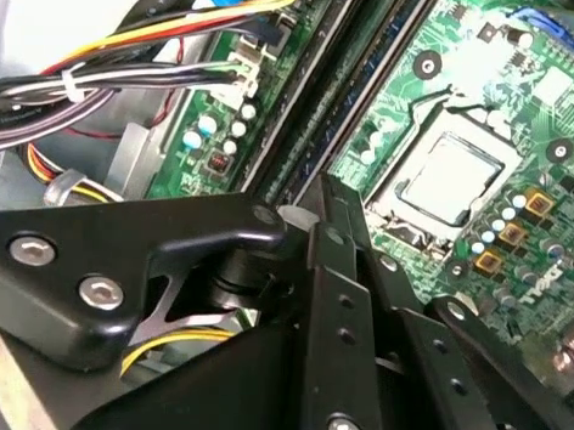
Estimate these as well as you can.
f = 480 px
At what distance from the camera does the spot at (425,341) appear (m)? approximately 0.092 meters
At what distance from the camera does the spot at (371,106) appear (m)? approximately 0.209 meters
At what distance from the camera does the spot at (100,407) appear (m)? approximately 0.063 meters
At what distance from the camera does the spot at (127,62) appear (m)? approximately 0.155 meters
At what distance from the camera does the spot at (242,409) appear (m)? approximately 0.069 meters
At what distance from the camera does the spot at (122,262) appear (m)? approximately 0.082 meters
